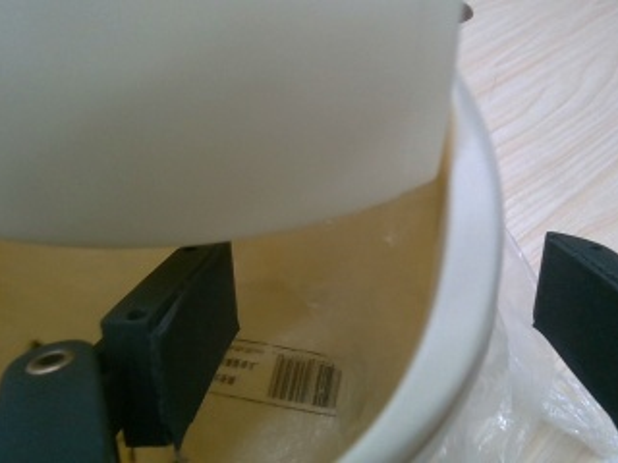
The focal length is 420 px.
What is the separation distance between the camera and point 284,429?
0.202 m

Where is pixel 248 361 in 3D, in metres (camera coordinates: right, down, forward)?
(-0.031, 0.068, 0.222)

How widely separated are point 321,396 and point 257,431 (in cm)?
3.4

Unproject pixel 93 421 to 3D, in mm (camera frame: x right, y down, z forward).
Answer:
(-26, 23, 53)

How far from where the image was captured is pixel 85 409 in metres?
0.055

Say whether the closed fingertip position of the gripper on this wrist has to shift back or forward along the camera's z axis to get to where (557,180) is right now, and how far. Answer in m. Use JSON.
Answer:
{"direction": "forward", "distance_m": 0.174}

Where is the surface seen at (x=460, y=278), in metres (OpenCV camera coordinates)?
(0.026, 0.008, 0.071)

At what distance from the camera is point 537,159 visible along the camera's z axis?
0.978 feet

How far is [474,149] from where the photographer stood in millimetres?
68

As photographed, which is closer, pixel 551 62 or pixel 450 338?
pixel 450 338

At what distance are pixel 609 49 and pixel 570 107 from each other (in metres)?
0.108

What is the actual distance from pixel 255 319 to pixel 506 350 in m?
0.138

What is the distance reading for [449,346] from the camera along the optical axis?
7.1 centimetres

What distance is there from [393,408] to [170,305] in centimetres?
4.2

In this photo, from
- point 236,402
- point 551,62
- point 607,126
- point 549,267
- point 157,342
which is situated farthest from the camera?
point 551,62

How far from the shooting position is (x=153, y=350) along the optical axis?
0.213ft

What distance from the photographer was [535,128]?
0.316 meters

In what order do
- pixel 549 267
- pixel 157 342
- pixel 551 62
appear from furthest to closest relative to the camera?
1. pixel 551 62
2. pixel 549 267
3. pixel 157 342

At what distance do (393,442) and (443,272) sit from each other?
3.0 cm

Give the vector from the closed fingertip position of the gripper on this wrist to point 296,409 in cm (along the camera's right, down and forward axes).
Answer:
(-2.6, 8.0, 9.5)

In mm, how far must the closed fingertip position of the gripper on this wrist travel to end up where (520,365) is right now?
152

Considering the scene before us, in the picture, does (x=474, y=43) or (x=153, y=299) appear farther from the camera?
(x=474, y=43)

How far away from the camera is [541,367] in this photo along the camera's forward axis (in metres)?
0.212

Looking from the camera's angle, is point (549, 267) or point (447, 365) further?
point (549, 267)

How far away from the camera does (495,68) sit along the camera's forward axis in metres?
0.361

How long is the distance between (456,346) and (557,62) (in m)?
0.397

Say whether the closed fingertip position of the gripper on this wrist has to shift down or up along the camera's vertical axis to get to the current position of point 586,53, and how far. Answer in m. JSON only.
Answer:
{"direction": "up", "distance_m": 0.176}
